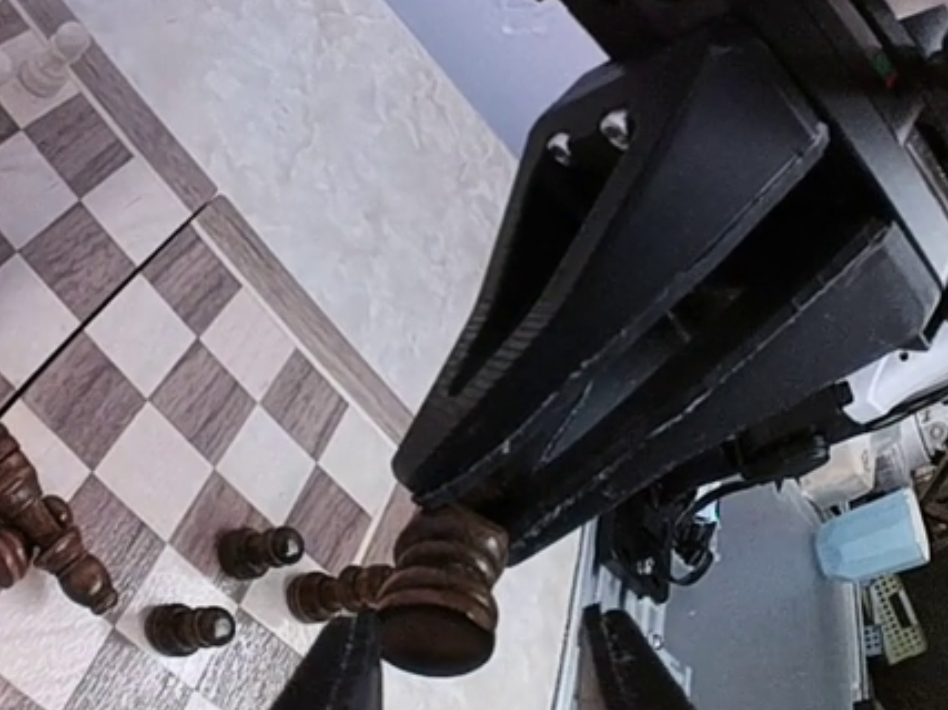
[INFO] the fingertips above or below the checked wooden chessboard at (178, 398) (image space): below
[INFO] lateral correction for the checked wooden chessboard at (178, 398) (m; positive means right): -0.089
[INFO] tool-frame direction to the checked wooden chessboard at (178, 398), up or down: down
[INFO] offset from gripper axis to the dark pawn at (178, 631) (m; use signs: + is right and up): (-0.076, -0.079)
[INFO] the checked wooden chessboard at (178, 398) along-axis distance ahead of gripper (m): 0.121
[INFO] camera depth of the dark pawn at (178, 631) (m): 0.179
